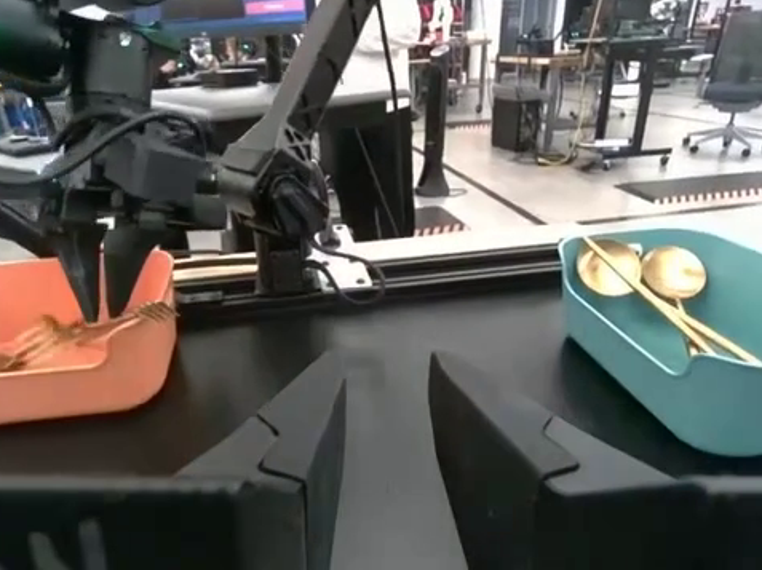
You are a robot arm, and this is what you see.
**To reach the teal bin near (740, 409), how far do I go left or right, up or down, forward or back?
a: 22.5 centimeters to the right, 12.0 centimeters up, 16.2 centimeters forward
b: 22.5 centimeters to the left, 12.0 centimeters up, 16.2 centimeters forward
c: 22.5 centimeters to the left, 12.0 centimeters down, 16.2 centimeters forward
d: 22.5 centimeters to the right, 12.0 centimeters down, 16.2 centimeters forward**
d: 22.5 centimeters to the right, 12.0 centimeters down, 16.2 centimeters forward

**Is the gold spoon near (609, 267) at a distance of less than 93 centimeters from the tips of the gripper fingers?
a: No
b: Yes**
b: Yes

